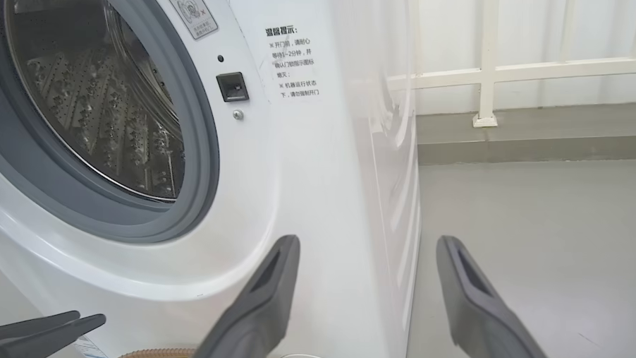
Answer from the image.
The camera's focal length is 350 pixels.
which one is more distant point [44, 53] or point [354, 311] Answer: Point [44, 53] is farther.
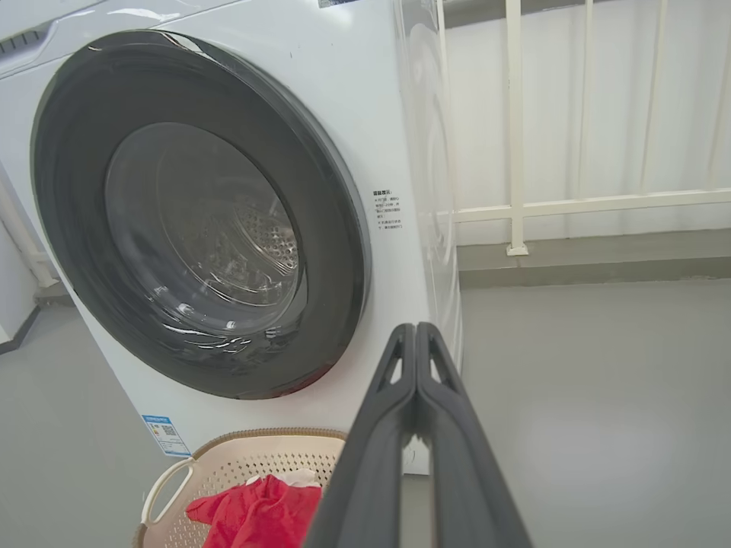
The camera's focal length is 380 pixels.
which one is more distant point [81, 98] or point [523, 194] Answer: Point [523, 194] is farther.
